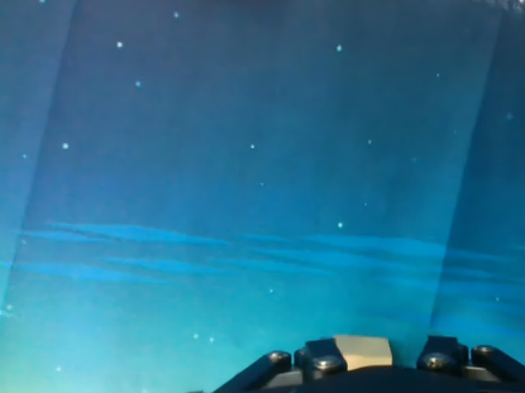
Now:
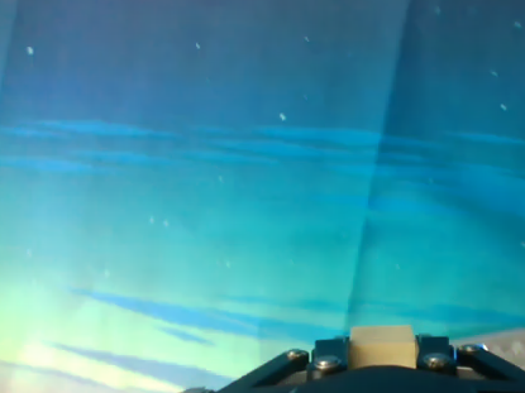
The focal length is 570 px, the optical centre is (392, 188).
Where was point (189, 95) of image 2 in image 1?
[239, 199]
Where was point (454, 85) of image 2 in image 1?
[524, 196]
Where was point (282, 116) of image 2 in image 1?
[340, 225]
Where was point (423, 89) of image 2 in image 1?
[491, 199]
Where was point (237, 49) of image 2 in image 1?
[293, 152]
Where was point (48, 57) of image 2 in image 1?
[83, 154]
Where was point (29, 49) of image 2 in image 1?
[64, 145]
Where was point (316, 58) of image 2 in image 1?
[379, 164]
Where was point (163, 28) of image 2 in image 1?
[214, 126]
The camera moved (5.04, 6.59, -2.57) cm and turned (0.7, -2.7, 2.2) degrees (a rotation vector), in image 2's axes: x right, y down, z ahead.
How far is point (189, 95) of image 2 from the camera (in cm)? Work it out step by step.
Same point in image 1: (239, 199)
Lens distortion: small
Without the rotation = (239, 199) rotated by (-0.7, 2.7, -2.2) degrees = (268, 211)
Disparity in y = 211 - 95 = 116 px
Pixels from centre = 211 - 188 = 23 px
Depth = (focal length * move down - pixels from centre * move ahead) / disparity = (570 * 6.59 - 23 * (-2.57)) / 116 = (3756.3 - (-59.11)) / 116 = 3815.41 / 116 = 32.9 cm
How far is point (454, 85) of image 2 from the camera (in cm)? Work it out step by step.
Same point in image 1: (524, 196)
Lens distortion: small
Without the rotation = (524, 196) rotated by (-0.7, 2.7, -2.2) degrees = (553, 197)
Disparity in y = 197 - 85 = 112 px
Pixels from centre = 197 - 188 = 9 px
Depth = (focal length * move down - pixels from centre * move ahead) / disparity = (570 * 6.59 - 9 * (-2.57)) / 112 = (3756.3 - (-23.13)) / 112 = 3779.43 / 112 = 33.7 cm
